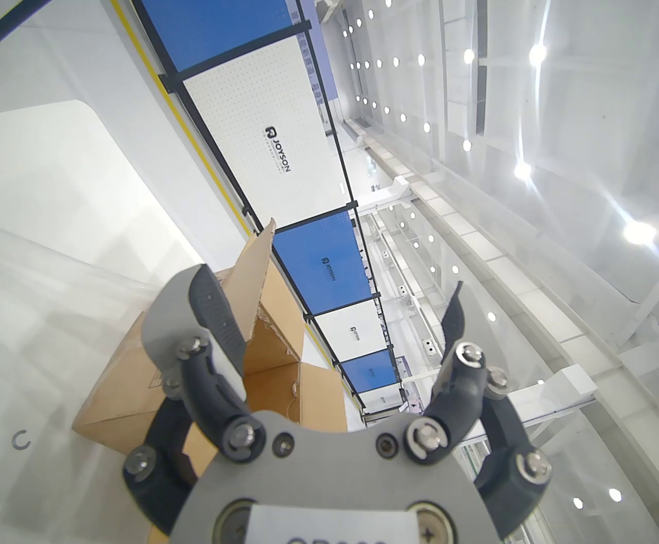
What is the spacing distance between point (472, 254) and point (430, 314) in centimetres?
272.7

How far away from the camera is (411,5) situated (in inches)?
326.64

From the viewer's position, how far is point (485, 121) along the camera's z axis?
26.289 ft

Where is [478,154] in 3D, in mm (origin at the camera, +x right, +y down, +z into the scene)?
(5013, -4162, 8496)

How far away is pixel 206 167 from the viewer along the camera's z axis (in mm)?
2083

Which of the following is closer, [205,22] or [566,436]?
[205,22]

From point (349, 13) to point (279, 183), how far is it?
12.66m

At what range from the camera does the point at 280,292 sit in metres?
0.58

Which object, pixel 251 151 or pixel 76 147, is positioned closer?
pixel 76 147

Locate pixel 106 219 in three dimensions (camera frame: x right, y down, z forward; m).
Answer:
(-0.371, -0.085, 0.377)

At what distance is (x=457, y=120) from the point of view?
863.5cm

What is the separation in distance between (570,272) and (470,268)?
2.87m

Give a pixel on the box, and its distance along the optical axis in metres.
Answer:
[278, 371], 0.584 metres

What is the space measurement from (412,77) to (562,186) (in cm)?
710.3

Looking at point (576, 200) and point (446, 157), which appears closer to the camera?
point (576, 200)

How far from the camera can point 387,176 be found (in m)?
11.23

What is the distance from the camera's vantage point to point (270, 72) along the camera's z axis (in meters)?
1.82

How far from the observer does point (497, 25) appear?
6308 millimetres
